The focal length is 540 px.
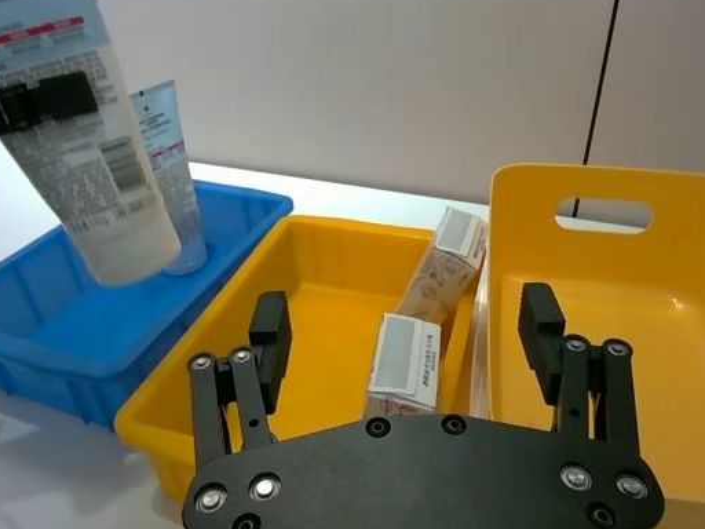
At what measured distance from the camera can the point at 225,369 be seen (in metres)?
0.150

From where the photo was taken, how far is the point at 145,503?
0.335m

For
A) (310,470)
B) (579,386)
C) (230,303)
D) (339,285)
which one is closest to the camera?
(310,470)

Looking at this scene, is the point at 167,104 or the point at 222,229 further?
the point at 222,229

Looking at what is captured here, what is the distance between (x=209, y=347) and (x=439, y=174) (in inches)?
13.15

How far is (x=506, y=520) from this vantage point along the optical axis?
0.330 ft

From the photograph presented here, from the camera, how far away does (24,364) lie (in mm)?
352

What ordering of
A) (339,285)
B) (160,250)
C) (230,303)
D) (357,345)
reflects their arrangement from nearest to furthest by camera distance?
(160,250) → (230,303) → (357,345) → (339,285)

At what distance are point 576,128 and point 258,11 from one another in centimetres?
34.6

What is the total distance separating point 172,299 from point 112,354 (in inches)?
2.68

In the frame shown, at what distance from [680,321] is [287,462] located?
15.80 inches

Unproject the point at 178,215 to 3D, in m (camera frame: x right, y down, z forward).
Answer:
(-0.145, -0.041, 0.460)

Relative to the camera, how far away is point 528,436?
11.5cm

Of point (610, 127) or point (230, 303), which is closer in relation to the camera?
point (230, 303)

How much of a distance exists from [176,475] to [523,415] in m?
0.221

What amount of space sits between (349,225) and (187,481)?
0.223 m

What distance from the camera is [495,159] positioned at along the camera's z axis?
554mm

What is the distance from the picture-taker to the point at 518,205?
0.425 meters

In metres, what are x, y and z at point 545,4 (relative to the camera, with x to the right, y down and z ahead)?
(0.168, -0.226, 0.451)

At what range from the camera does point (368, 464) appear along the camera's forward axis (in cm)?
11.3

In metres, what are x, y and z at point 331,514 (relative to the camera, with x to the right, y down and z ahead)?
(-0.004, 0.047, 0.104)

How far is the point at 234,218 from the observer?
1.674ft

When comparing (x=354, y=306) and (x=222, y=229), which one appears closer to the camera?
(x=354, y=306)
